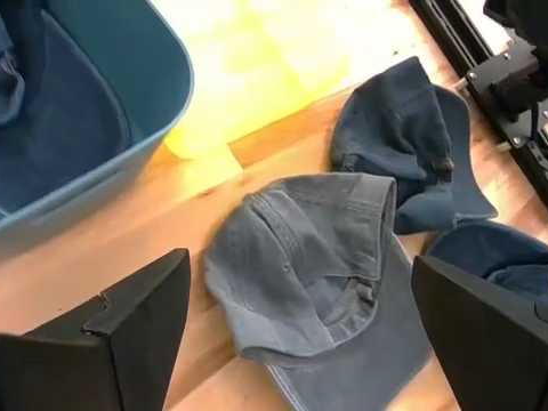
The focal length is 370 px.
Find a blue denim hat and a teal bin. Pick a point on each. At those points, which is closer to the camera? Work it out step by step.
Blue denim hat: pixel (401, 137), depth ≈ 41.0 cm
Teal bin: pixel (119, 30), depth ≈ 26.3 cm
Comparison: 26.3 < 41.0
Answer: teal bin
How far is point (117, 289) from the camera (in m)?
0.078
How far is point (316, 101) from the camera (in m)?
0.414
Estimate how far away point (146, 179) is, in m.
0.316
